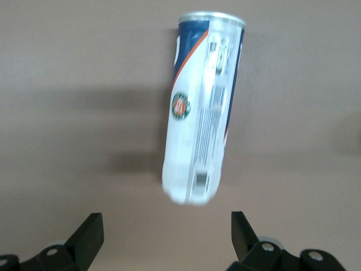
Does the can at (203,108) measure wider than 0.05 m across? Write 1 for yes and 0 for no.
1
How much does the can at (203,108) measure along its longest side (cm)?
20.8 cm.
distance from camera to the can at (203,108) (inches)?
9.0 in.
